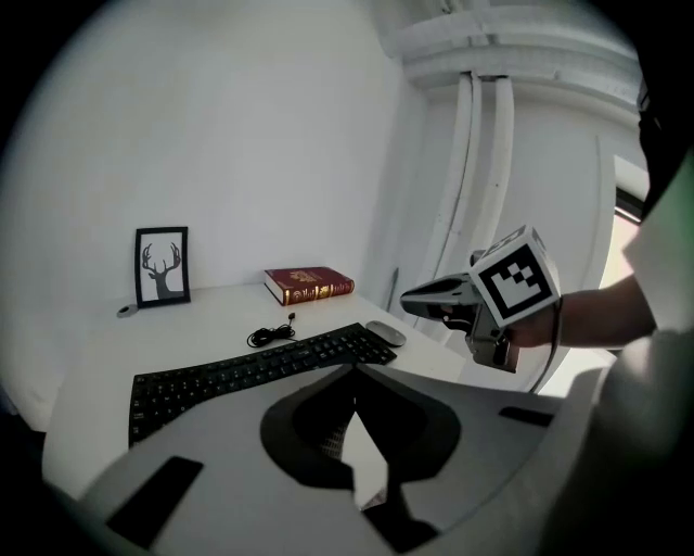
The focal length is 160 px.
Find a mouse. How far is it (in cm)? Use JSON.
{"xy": [385, 332], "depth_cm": 38.1}
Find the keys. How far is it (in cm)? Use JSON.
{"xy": [251, 374], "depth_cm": 20.4}
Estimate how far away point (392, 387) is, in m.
0.073
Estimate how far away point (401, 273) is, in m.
1.060
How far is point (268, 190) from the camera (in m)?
0.449
